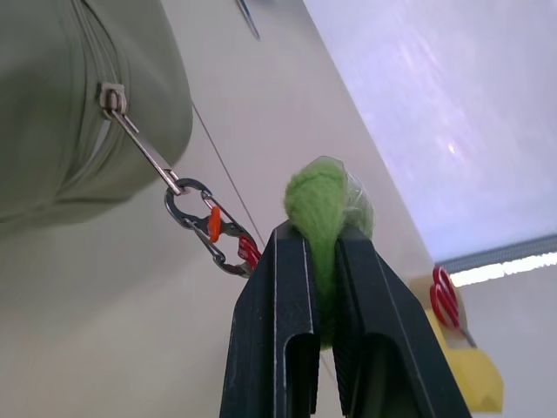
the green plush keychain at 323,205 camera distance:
3.3 inches
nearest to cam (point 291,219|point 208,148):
point 291,219
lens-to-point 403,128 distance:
30.5 inches
